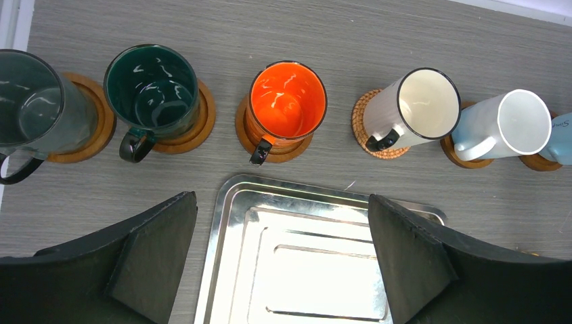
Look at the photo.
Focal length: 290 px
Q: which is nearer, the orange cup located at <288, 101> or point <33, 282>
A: Point <33, 282>.
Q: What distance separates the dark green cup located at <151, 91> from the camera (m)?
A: Around 0.354 meters.
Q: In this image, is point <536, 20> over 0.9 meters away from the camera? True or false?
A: False.
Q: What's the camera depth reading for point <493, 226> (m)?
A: Around 0.468 meters.
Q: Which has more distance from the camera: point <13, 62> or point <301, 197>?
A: Point <301, 197>.
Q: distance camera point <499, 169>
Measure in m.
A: Around 0.482 meters.
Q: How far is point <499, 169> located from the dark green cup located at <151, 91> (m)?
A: Around 0.542 meters.
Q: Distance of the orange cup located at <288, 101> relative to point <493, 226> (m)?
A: Around 0.388 meters.
